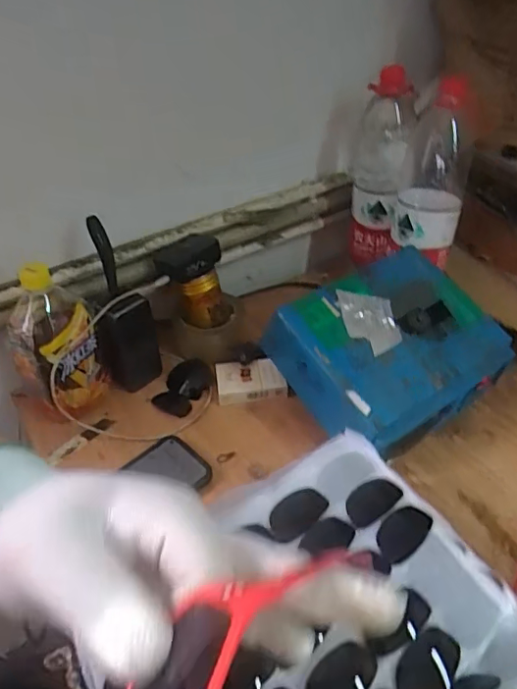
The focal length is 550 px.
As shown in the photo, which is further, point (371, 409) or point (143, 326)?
point (143, 326)

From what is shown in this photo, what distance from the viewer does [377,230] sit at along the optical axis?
0.815 meters

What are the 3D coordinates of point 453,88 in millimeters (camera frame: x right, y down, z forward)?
(242, -317, 683)

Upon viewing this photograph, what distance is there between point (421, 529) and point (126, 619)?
0.326 m

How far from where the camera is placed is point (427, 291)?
0.657 m

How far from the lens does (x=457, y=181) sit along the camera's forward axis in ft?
2.399

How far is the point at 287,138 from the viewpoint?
818 mm

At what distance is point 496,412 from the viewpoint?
2.213 feet

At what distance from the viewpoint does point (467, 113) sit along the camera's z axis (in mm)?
705

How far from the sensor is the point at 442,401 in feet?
1.927

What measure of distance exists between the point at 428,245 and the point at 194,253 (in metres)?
0.315

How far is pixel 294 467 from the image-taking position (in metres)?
0.502

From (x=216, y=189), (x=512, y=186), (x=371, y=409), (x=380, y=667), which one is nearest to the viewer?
(x=380, y=667)

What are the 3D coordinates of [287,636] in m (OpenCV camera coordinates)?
(0.013, 0.125, 0.236)

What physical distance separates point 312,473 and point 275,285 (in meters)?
0.457

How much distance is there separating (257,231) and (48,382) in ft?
1.200

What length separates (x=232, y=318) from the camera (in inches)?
30.38

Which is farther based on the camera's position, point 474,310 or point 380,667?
point 474,310

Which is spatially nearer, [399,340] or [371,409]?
[371,409]

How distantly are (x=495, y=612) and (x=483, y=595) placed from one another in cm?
1.3

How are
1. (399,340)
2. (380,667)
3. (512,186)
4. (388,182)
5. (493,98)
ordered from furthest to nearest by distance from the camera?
(388,182) > (512,186) > (493,98) > (399,340) > (380,667)

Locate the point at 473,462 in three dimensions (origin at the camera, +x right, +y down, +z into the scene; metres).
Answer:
(0.246, 0.135, 0.631)

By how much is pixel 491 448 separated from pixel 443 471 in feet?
0.232
